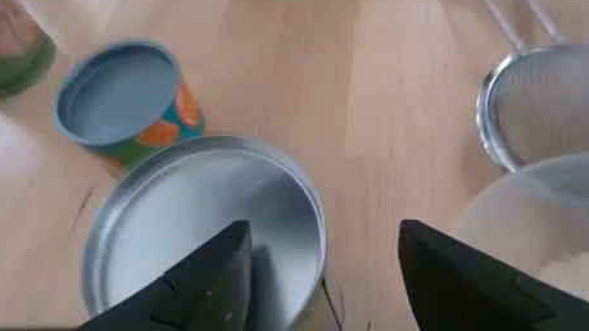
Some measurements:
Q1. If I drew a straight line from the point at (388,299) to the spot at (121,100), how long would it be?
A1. About 15.6 centimetres.

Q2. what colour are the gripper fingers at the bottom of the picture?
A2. they're black.

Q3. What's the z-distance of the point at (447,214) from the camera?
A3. About 20.2 centimetres.

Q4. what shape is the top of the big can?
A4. round, like a disc

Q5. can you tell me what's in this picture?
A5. it's a view past two black gripper fingers of a light wooden surface with a couple of cans, a mesh strainer and a see-through bowl at the right edge.

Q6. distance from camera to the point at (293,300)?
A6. About 10.6 centimetres.

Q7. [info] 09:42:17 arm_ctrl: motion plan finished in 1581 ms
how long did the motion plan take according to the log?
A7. it took 1581 ms.

